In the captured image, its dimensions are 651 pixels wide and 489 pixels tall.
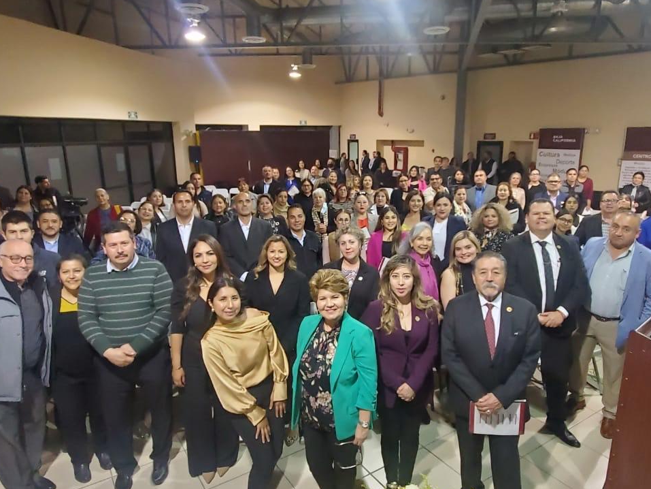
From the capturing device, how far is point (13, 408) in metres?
2.57

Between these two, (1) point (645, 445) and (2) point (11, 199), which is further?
(2) point (11, 199)

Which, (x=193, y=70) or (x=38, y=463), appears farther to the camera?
(x=193, y=70)

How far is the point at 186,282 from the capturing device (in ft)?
8.86

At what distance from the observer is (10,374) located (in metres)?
2.47

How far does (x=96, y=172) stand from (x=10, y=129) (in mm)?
1971

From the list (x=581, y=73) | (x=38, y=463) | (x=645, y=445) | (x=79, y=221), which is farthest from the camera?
(x=581, y=73)

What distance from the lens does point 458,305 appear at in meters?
2.41

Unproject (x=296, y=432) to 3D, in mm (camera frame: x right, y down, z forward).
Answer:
(-233, 1511, 3421)

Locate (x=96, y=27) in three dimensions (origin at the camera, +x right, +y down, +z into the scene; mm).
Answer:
(-4976, -4728, 9225)

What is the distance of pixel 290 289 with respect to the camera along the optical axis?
290 cm

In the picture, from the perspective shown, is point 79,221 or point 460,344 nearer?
point 460,344

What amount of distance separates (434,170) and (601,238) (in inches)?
297

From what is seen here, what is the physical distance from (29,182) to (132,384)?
6848 mm

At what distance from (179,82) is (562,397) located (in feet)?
35.4

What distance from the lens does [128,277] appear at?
263 cm

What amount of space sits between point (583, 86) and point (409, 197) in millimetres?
7963

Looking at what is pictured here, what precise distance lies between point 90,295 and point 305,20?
8031 millimetres

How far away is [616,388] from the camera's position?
124 inches

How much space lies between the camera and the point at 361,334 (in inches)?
87.4

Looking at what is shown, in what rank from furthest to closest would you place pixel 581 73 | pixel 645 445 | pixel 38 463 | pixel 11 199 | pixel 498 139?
pixel 498 139
pixel 581 73
pixel 11 199
pixel 38 463
pixel 645 445

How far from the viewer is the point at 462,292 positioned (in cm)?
317

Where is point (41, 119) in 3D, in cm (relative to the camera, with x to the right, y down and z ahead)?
(-518, -229, 776)
